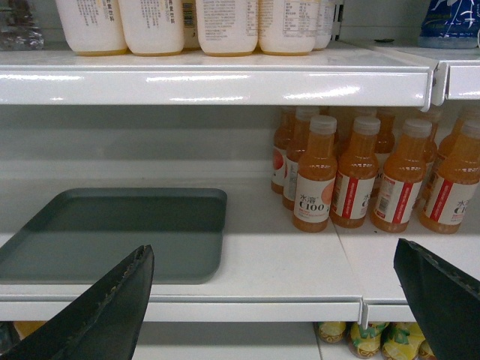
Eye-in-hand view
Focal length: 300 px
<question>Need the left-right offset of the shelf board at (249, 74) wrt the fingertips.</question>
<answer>10 mm left</answer>
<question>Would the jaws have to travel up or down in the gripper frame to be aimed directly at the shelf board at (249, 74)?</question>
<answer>Up</answer>
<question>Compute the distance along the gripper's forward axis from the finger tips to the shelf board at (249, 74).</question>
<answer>Approximately 206 mm</answer>
